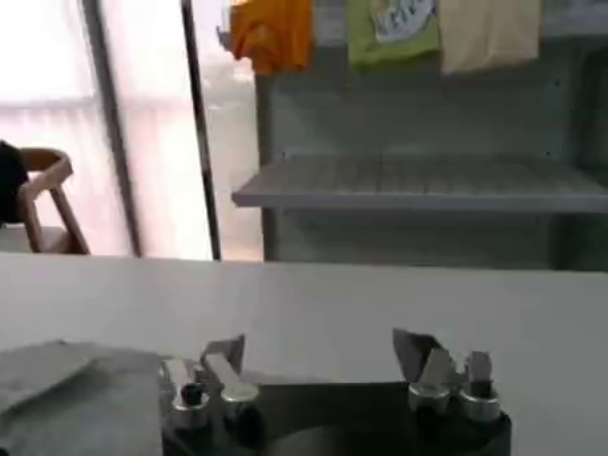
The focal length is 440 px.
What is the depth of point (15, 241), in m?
1.62
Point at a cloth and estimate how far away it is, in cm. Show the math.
Location: (272, 23)
Edge pixels: (232, 37), (311, 37)
Size in pixels = 311 - 232 = 79 px
True size ~ 17.9 cm
Depth = focal length * true size / size in pixels = 440 * 17.9 / 79 = 99.7 cm
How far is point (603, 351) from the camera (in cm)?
36.6
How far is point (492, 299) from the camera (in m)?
0.45
